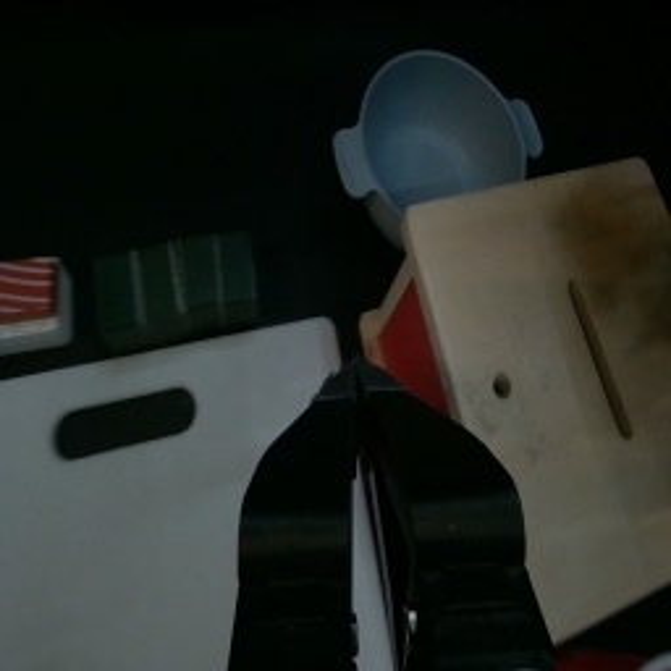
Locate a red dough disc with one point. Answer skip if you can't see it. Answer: skip
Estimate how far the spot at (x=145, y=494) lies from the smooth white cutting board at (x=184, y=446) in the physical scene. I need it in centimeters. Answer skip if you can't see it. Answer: 2.8 cm
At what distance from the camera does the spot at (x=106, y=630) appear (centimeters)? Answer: 21.6 cm
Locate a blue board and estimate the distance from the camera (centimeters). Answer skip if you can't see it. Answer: skip
